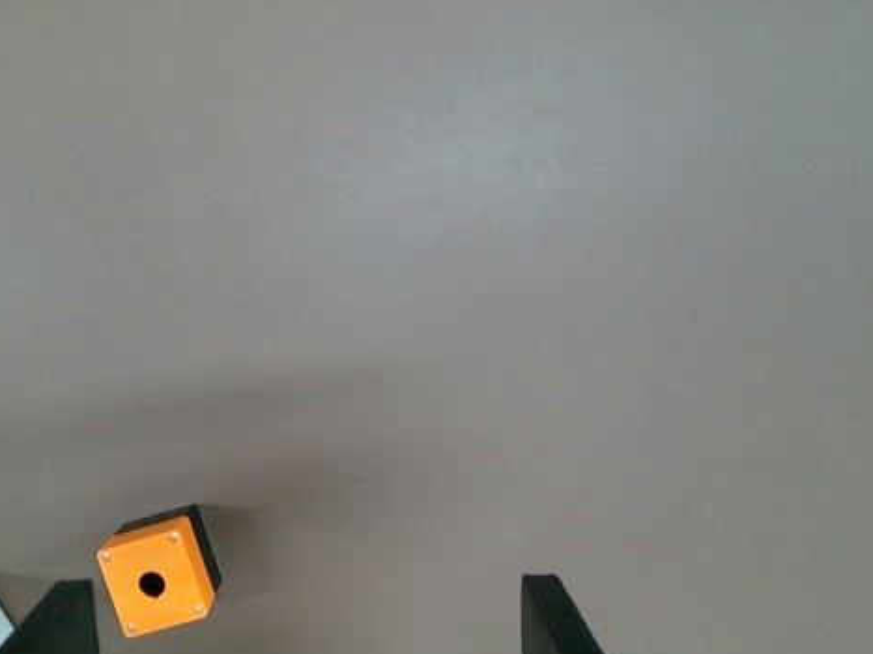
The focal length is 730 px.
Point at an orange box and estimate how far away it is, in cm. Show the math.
Location: (159, 567)
Edge pixels: (110, 589), (214, 554)
Size in pixels = √((214 - 110)² + (589 - 554)²) = 110 px
Physical size ≈ 8.9 cm
Distance = focal length × physical size / size in pixels = 730 × 8.9 / 110 = 59.1 cm
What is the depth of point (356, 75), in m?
0.60
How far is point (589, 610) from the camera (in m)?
0.64
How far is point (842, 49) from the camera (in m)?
0.58
